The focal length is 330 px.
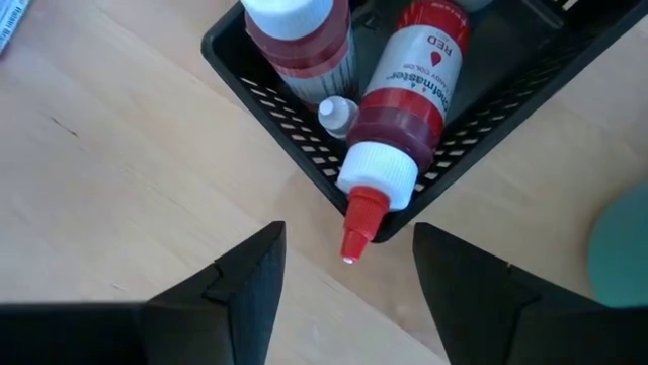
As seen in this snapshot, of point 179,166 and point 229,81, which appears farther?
point 179,166

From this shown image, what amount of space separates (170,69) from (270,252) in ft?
0.539

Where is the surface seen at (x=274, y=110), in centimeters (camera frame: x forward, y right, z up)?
(15.1, -2.2, 3.2)

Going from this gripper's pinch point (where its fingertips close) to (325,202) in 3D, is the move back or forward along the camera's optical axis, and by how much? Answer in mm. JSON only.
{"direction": "forward", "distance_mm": 71}

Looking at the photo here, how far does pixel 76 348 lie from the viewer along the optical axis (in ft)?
0.117

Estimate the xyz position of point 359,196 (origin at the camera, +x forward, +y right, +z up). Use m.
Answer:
(0.117, 0.013, -0.006)

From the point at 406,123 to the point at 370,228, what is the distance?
41mm

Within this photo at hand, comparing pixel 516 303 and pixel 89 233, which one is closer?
pixel 516 303

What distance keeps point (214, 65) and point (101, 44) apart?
0.123 meters

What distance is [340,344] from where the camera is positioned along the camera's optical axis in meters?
0.176

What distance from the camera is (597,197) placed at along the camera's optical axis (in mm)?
160

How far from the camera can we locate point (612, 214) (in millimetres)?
158

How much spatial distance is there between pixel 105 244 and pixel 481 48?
24.4 centimetres

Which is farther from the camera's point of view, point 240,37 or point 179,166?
point 179,166

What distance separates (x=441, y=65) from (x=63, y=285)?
250mm

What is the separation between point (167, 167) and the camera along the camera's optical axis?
7.72 inches

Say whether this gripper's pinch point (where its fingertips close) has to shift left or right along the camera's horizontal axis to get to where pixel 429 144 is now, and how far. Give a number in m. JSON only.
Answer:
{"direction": "right", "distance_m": 0.030}

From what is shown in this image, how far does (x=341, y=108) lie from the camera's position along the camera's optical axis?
13.9 centimetres

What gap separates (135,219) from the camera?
19.8 cm

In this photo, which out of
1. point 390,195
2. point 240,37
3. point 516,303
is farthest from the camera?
point 240,37

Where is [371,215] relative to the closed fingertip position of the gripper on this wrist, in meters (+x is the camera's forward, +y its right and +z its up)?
(0.006, 0.006, 0.006)

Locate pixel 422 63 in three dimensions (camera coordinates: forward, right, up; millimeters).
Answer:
(130, 40, 46)

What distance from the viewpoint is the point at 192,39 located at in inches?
7.73

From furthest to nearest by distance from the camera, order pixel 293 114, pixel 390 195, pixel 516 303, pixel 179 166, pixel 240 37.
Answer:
pixel 179 166
pixel 293 114
pixel 240 37
pixel 390 195
pixel 516 303

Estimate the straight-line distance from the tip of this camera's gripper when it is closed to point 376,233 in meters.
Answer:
0.013

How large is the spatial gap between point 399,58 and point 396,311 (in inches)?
4.93

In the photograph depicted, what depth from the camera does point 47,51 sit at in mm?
213
